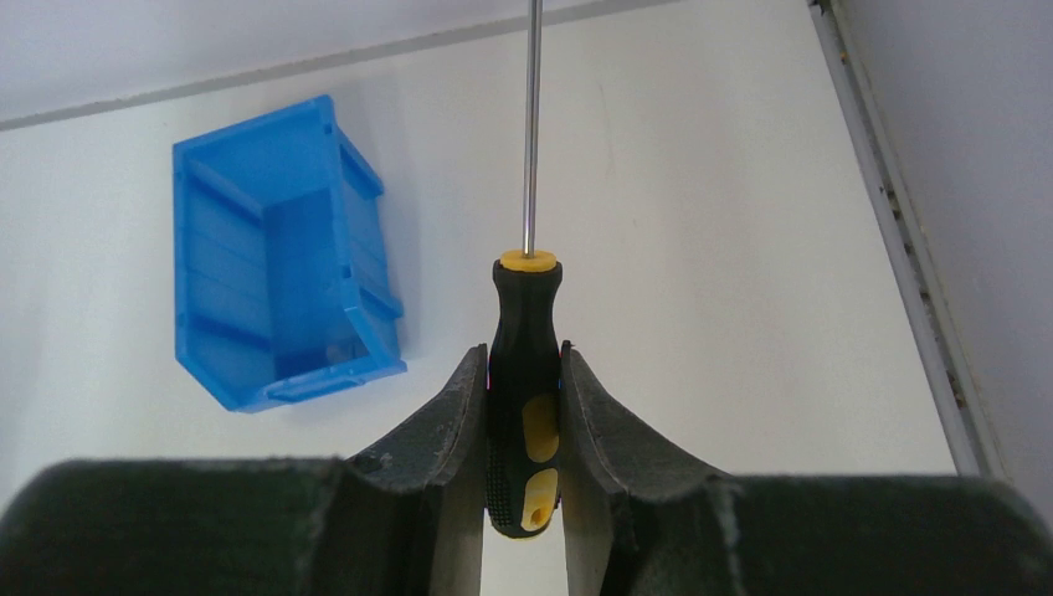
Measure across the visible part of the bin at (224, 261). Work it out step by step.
Actual size ≈ 25.2 cm
Opposite edges: (254, 117), (300, 401)
Size in pixels = √((300 − 254)² + (401 − 117)²) = 288 px
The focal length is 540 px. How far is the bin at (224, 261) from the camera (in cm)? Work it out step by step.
Depth = focal length × actual size ÷ size in pixels = 540 × 25.2 ÷ 288 = 47.2 cm
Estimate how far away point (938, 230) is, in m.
0.476
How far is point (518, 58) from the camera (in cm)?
58.2
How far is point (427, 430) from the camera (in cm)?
8.7
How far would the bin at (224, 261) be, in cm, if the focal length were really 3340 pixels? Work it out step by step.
Depth = focal length × actual size ÷ size in pixels = 3340 × 25.2 ÷ 288 = 292.2 cm
